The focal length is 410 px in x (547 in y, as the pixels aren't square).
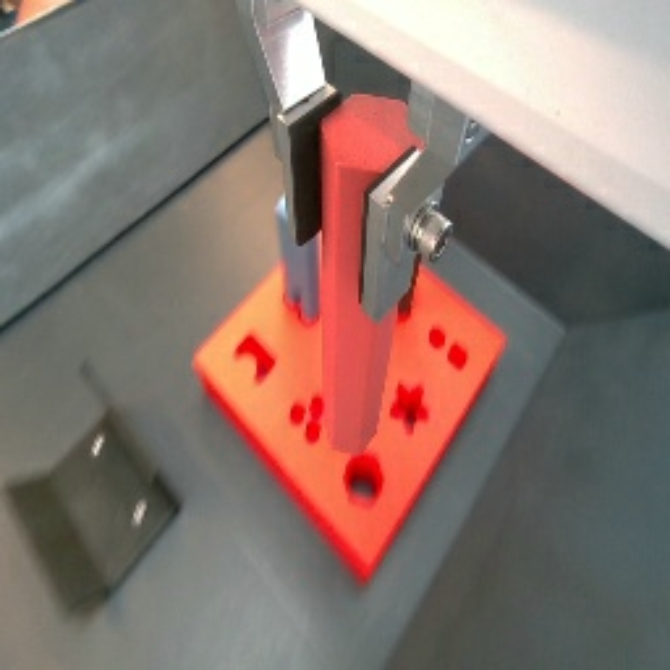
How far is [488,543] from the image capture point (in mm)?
356

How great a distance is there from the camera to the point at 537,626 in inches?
11.19

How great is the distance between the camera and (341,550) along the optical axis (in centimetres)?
36.6

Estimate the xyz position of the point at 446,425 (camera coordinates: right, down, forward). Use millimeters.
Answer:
(111, 64, 383)

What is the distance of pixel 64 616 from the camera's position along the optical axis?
0.358 m

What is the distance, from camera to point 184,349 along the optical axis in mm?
476

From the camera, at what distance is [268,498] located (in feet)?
1.322

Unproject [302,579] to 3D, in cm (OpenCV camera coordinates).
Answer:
(-2.3, 16.8, 37.2)

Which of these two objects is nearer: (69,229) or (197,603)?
(197,603)

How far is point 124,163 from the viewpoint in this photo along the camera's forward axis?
54.7cm

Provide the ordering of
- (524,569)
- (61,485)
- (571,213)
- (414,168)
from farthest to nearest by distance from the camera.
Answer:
(571,213) → (61,485) → (524,569) → (414,168)

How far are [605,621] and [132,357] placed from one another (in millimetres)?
472

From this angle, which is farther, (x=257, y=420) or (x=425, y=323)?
(x=425, y=323)

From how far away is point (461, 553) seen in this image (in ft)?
1.200

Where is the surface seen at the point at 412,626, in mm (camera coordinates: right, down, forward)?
(73, 188, 347)

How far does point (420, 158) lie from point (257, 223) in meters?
0.476

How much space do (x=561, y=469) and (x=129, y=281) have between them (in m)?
0.505

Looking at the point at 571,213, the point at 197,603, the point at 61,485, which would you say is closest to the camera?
the point at 197,603

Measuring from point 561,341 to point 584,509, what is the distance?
20.0 cm

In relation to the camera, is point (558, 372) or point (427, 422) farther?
point (558, 372)

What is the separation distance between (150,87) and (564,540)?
62.1 cm

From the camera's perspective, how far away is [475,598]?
12.94 inches

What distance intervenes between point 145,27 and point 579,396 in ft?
2.081
